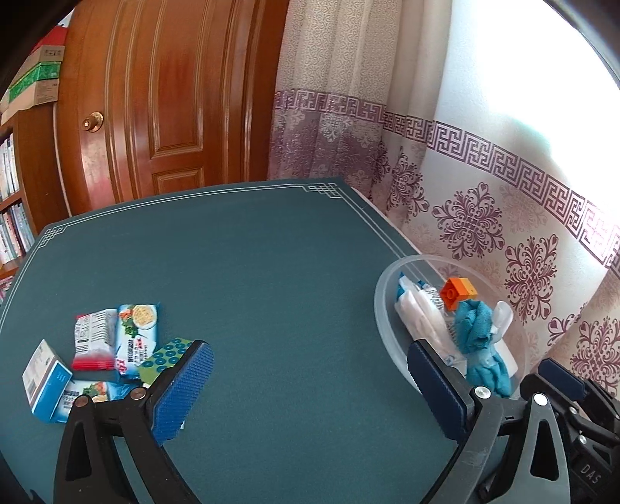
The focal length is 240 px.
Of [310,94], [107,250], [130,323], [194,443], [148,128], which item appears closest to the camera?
[194,443]

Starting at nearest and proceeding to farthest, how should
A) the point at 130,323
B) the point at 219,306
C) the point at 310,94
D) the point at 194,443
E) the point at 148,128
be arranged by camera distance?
the point at 194,443 → the point at 130,323 → the point at 219,306 → the point at 310,94 → the point at 148,128

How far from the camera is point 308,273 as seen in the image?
300mm

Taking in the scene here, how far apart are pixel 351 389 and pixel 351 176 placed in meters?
0.492

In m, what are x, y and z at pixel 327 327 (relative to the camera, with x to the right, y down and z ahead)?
(0.016, 0.057, 0.245)

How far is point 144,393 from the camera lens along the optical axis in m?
0.061

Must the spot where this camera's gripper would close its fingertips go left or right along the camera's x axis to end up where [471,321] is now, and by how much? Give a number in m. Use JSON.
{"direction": "right", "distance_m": 0.130}

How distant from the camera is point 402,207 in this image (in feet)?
1.543

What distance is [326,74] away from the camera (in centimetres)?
36.3

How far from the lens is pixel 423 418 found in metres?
0.175

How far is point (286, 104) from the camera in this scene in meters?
0.432

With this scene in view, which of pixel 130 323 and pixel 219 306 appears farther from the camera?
pixel 219 306

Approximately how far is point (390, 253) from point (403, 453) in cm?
28.0

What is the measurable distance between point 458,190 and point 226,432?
16.67 inches

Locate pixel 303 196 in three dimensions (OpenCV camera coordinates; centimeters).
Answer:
(-1.6, -15.1, 45.9)

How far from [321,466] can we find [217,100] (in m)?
0.903

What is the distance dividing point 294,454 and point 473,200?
1.347 ft

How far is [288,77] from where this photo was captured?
1.275 feet

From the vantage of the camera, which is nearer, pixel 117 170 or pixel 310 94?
pixel 310 94

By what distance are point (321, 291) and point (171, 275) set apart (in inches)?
7.44

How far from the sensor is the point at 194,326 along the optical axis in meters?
0.220

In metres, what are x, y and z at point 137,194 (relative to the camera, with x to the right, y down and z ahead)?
(-0.627, -0.280, 0.659)

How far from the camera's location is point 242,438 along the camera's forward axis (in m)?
0.150

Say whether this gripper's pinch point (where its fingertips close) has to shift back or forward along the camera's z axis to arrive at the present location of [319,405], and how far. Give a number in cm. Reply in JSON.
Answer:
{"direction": "forward", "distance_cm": 5.1}

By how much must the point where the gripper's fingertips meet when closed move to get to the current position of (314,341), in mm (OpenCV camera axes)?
(2, 33, 99)

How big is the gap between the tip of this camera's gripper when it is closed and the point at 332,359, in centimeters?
10.0
